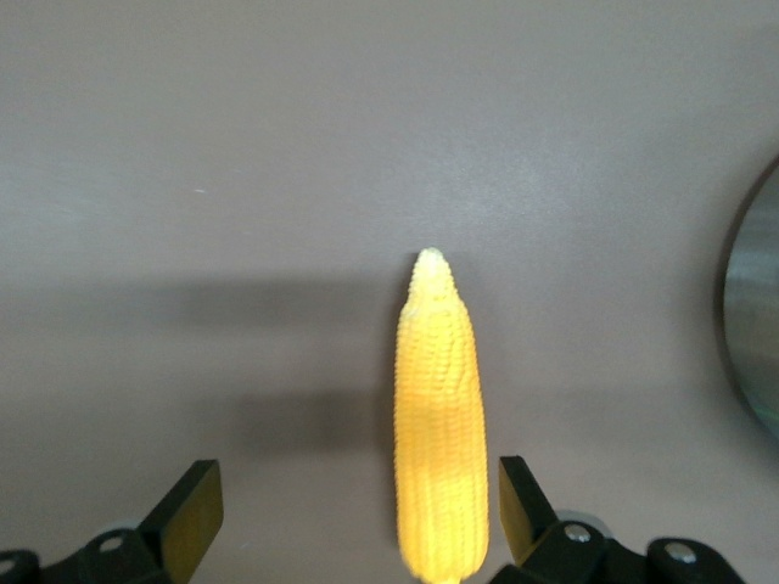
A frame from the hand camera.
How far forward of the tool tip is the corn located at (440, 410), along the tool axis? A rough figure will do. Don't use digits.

Seven centimetres.

